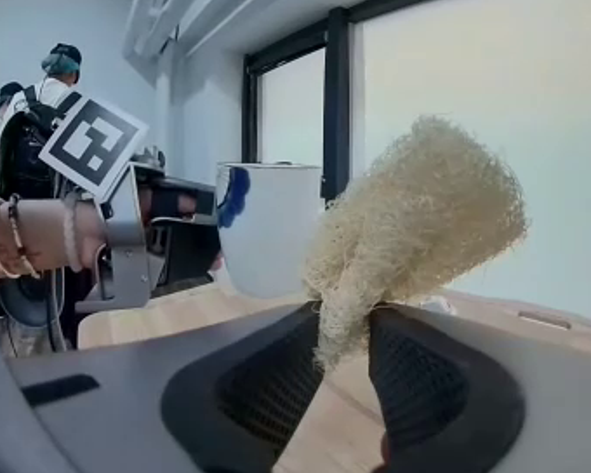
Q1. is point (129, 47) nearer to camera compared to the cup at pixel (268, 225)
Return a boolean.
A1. False

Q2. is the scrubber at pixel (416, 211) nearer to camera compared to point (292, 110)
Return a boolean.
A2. True

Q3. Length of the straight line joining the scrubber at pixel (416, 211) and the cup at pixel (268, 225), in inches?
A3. The distance of the scrubber at pixel (416, 211) from the cup at pixel (268, 225) is about 4.0 inches.

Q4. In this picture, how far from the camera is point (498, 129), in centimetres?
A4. The distance between the lens and point (498, 129) is 66.1 centimetres.

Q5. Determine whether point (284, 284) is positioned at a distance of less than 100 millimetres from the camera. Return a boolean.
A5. False

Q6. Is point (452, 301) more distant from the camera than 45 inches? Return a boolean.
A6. False

